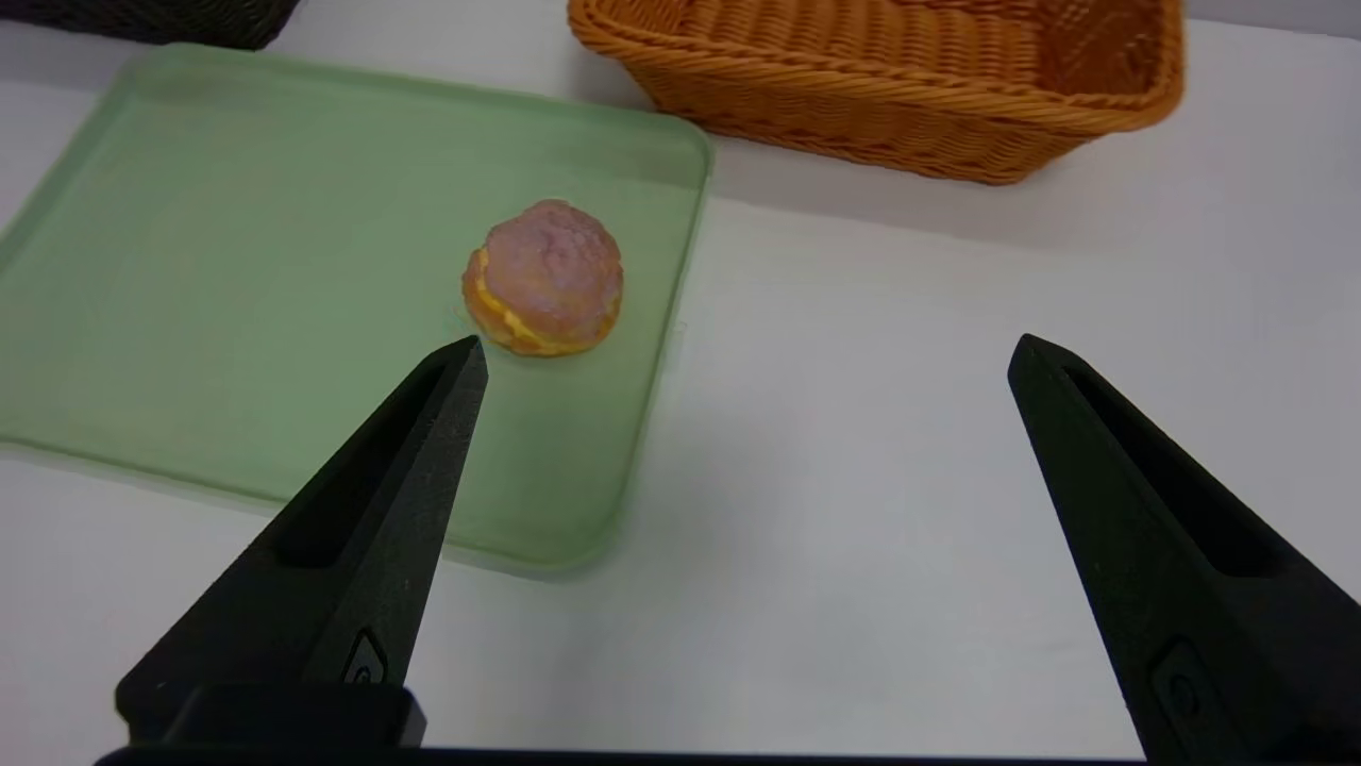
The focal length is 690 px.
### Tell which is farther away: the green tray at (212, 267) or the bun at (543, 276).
Of the green tray at (212, 267) and the bun at (543, 276), the one sitting further away is the green tray.

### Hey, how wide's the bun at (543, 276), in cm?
To grasp the bun at (543, 276), the gripper must open about 7.9 centimetres.

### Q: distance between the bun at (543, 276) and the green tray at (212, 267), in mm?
As the crow flies, the bun at (543, 276) to the green tray at (212, 267) is 211 millimetres.

